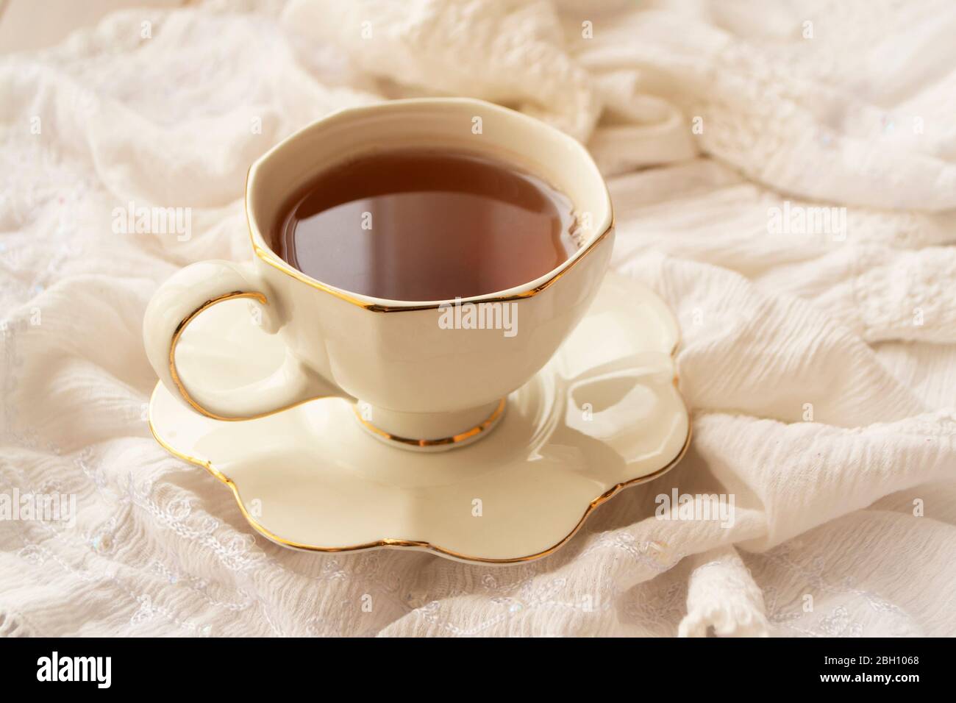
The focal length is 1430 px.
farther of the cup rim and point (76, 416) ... point (76, 416)
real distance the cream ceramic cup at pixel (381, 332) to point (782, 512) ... 119 millimetres
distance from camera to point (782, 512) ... 376 millimetres
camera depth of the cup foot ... 384 millimetres
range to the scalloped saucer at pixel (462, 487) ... 378 millimetres
